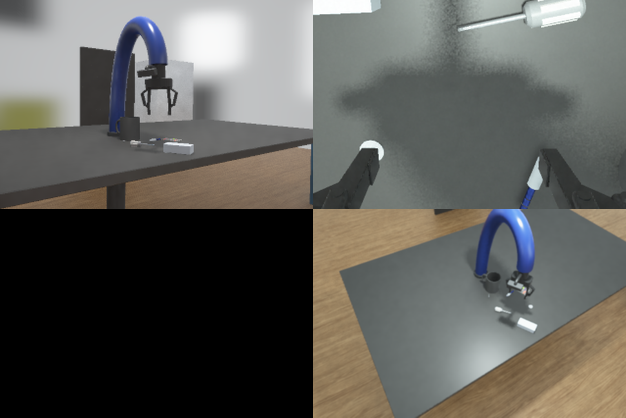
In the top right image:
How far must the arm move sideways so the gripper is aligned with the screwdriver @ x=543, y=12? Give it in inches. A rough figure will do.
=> Looks like 2 in right.
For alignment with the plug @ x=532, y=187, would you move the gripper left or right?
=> Right, as far as I can tell.
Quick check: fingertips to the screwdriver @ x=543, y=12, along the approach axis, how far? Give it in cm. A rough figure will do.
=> Still 9 cm.
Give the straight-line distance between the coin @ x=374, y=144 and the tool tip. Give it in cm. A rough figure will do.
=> About 15 cm.
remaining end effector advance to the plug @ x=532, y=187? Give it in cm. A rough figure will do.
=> Around 11 cm forward.
